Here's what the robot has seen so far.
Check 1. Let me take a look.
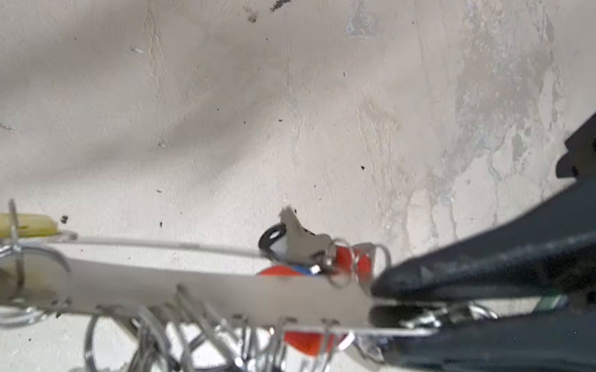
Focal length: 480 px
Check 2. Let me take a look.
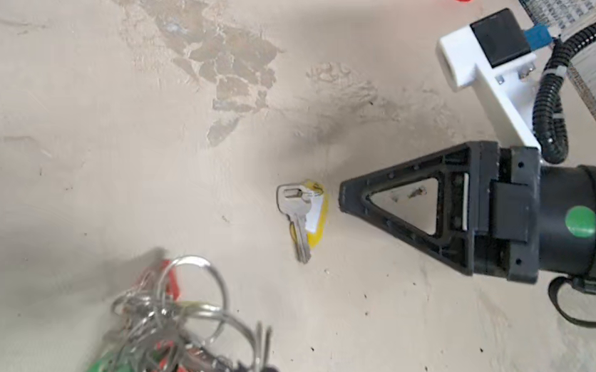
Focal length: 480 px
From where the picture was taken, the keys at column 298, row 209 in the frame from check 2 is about 35.4 cm away.
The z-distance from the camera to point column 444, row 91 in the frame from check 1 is 37.6 cm.
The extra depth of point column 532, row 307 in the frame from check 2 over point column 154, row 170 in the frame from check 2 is 14.2 cm.
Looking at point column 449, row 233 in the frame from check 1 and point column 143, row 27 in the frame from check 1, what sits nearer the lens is point column 143, row 27 in the frame from check 1.
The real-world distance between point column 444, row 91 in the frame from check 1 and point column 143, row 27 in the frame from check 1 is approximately 23.2 cm.
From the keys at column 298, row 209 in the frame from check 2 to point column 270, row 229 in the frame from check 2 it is 2.8 cm.
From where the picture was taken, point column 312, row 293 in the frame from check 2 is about 33.7 cm away.
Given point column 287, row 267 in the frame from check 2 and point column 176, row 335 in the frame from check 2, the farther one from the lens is point column 287, row 267 in the frame from check 2.
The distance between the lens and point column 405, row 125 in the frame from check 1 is 35.5 cm.
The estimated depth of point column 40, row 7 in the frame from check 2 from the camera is 30.5 cm.
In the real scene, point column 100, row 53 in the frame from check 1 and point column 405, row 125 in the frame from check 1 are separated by 21.6 cm, point to point.
